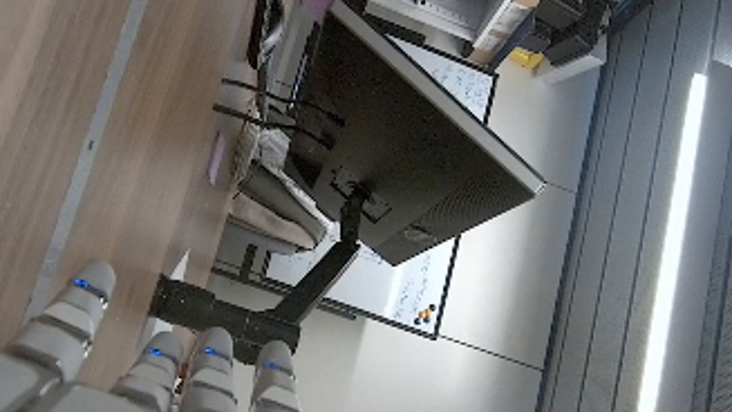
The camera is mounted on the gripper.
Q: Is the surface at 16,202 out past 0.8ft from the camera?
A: No
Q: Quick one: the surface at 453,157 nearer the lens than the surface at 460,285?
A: Yes
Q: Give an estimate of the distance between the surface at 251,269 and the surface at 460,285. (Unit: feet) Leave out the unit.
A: 3.4
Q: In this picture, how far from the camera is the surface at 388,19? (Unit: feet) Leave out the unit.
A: 8.4
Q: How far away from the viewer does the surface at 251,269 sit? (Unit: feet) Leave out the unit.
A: 7.6
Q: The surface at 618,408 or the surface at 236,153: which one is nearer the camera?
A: surface at 236,153
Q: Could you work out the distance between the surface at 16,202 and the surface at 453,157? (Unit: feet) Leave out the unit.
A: 2.1
